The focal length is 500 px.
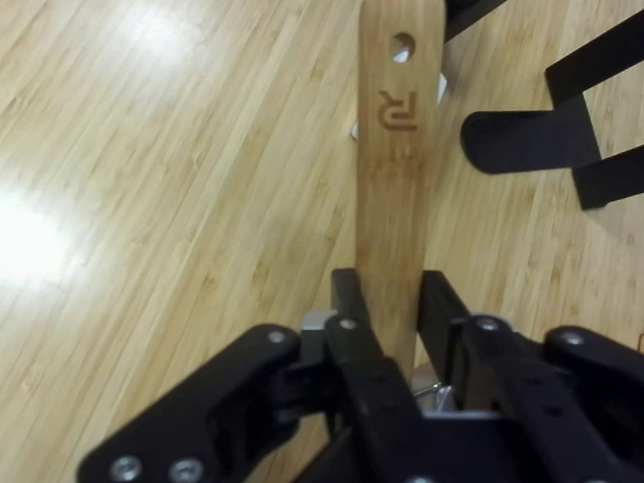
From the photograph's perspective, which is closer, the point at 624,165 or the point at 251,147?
the point at 251,147

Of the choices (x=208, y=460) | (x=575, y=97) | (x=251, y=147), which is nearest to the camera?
(x=208, y=460)

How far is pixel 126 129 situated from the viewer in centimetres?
25.9

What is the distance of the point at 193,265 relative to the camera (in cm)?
26.1

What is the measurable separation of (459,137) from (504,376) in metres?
0.29

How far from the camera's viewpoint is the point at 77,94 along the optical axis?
0.25 meters

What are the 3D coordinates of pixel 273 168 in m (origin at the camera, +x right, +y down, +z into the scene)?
(-0.029, -0.043, 0.294)

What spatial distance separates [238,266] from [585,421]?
20.7cm

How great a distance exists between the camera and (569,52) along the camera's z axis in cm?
45.0

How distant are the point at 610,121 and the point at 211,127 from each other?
37.2 cm

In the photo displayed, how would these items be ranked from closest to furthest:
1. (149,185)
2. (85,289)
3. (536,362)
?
(536,362), (85,289), (149,185)

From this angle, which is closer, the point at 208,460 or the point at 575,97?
the point at 208,460

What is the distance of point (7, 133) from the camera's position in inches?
9.20

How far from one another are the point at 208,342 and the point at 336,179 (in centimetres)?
12.7

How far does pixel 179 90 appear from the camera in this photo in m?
0.28

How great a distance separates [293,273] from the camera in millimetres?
286

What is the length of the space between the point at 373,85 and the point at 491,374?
8.8 cm

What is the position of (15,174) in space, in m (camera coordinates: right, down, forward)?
(-0.146, -0.032, 0.232)

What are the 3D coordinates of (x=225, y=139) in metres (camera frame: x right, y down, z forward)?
(-0.055, -0.058, 0.283)

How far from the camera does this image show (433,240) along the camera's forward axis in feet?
1.11

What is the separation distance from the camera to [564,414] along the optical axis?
89 mm

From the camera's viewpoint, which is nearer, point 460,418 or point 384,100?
point 460,418

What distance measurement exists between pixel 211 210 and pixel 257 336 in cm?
16.5
